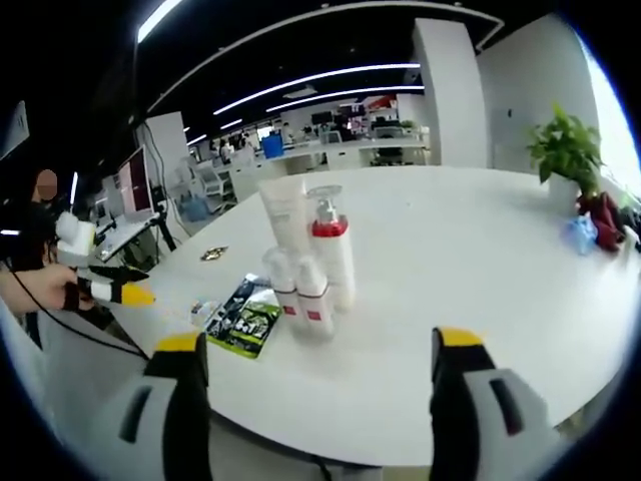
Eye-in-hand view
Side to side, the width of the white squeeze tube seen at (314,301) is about 0.03 metres.
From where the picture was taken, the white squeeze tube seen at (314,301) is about 0.21 metres away.
